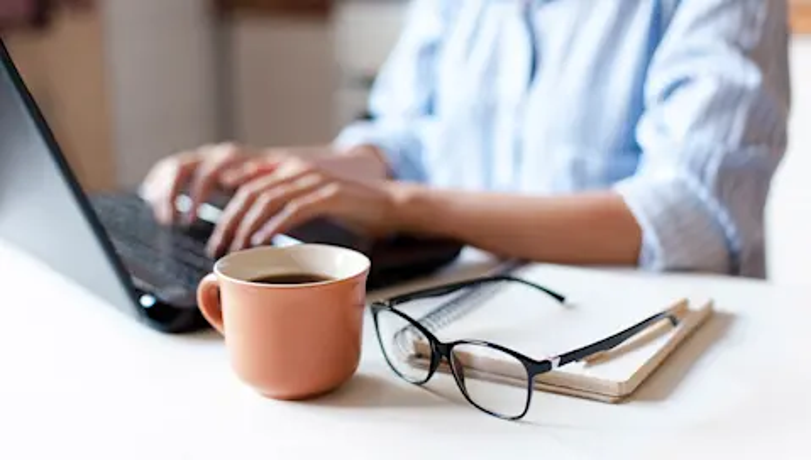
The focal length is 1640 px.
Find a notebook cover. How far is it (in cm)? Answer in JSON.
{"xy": [579, 327], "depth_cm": 102.1}
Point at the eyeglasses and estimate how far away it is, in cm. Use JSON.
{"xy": [476, 354], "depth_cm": 95.8}
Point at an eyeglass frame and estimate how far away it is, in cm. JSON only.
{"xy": [525, 361], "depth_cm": 92.5}
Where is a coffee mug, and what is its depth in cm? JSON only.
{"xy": [290, 317], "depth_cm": 90.6}
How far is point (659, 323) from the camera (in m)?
1.021
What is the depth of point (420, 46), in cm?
150.4
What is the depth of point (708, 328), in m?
1.058
